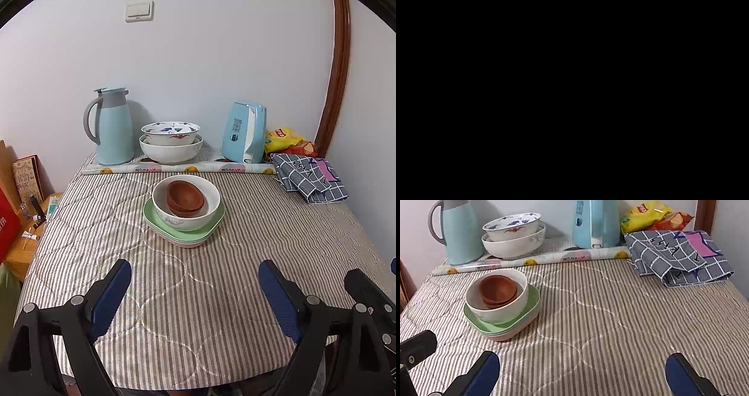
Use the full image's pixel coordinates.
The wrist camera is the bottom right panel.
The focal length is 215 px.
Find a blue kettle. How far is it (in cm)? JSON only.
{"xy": [596, 214], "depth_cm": 49.2}
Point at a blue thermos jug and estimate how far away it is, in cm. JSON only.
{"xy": [458, 226], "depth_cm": 53.4}
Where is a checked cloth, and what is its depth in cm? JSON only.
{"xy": [680, 256], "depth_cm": 51.2}
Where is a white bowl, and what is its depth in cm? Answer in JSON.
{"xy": [506, 310], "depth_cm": 33.3}
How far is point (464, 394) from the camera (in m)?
0.073
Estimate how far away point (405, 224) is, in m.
0.603
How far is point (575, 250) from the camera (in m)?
0.631
